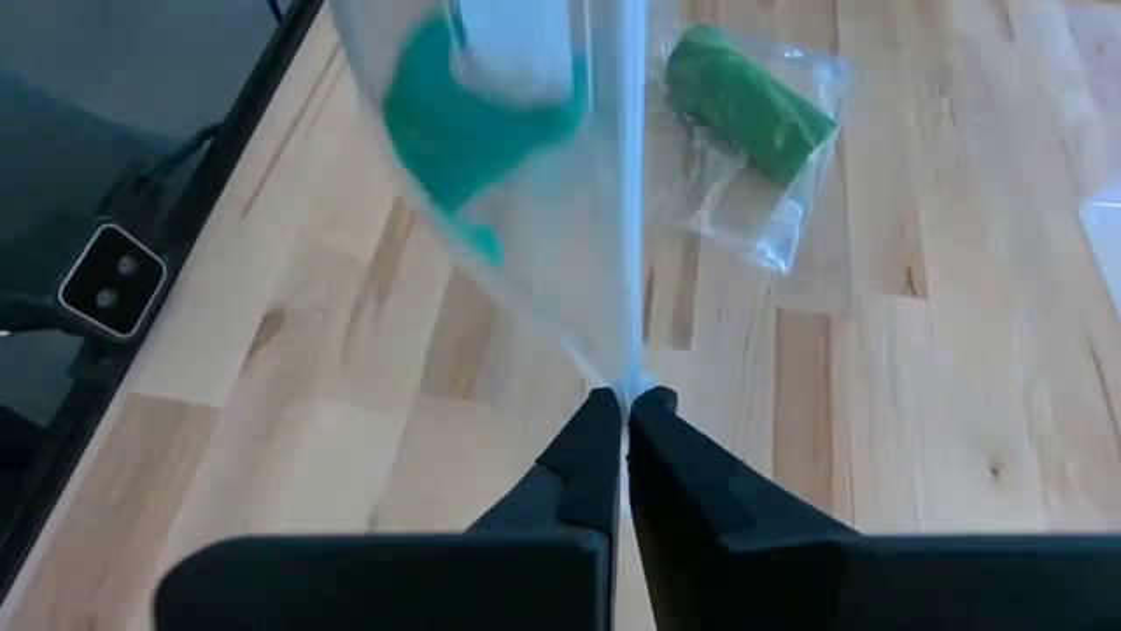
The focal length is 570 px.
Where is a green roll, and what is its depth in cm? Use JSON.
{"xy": [726, 90], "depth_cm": 32.6}
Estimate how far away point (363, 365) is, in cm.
28.1
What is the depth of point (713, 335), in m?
0.30
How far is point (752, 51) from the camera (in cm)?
38.9
